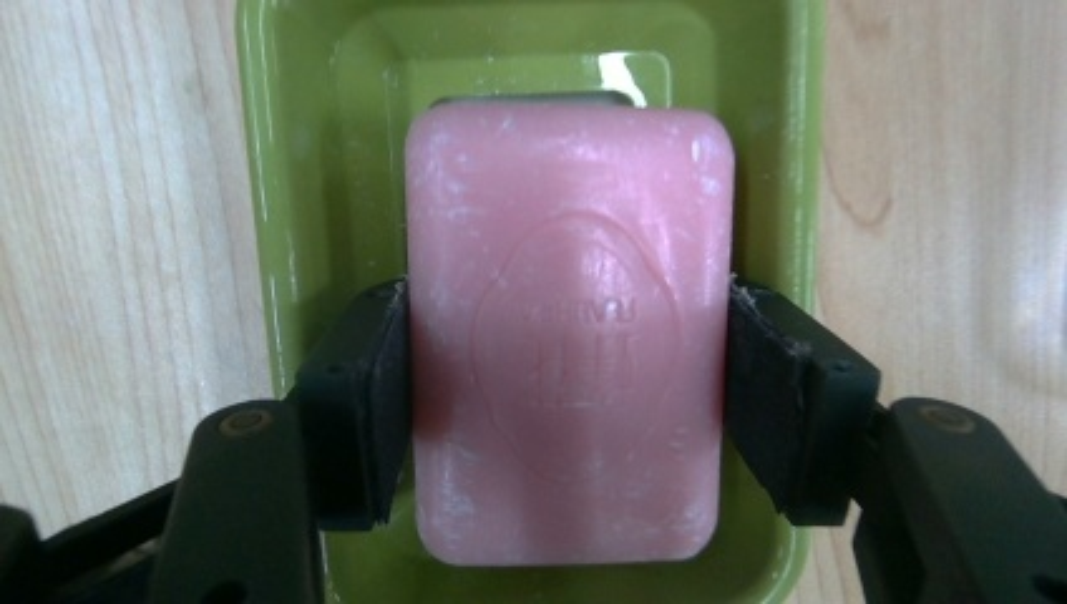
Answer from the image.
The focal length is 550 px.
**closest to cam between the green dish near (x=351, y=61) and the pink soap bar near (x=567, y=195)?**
The pink soap bar.

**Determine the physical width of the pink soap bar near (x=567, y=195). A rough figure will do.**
Approximately 4 centimeters.

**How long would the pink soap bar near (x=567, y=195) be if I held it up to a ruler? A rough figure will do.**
Approximately 6 centimeters.

